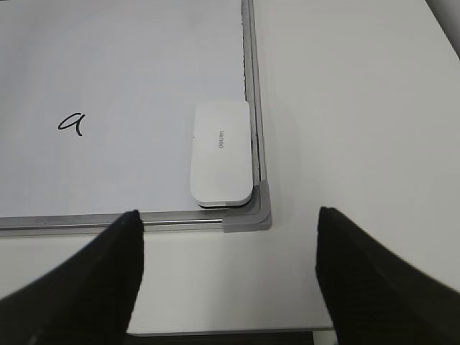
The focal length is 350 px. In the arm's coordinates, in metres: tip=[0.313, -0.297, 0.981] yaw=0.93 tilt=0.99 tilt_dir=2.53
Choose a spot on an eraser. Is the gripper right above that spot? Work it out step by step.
Eraser: pixel (221, 152)
Where the gripper would land: (237, 323)
Gap right in the image ≈ -0.013 m
Gap up in the image ≈ 0.170 m
Image right, in the arm's axes = (cos(yaw), sin(yaw)) = (cos(0.93), sin(0.93)) = (0.598, 0.802)
Image up, in the arm's axes = (-sin(yaw), cos(yaw)) = (-0.802, 0.598)
Move = gap right * image right + gap up * image up = -0.013 * (0.598, 0.802) + 0.170 * (-0.802, 0.598) = (-0.144, 0.091) m
Goal = tip + move = (0.313, -0.297) + (-0.144, 0.091) = (0.169, -0.206) m
Length of the move = sqrt((-0.144)^2 + 0.091^2) = 0.170 m
Lined up (within 0.02 m)? 0.170 >= 0.02, so no
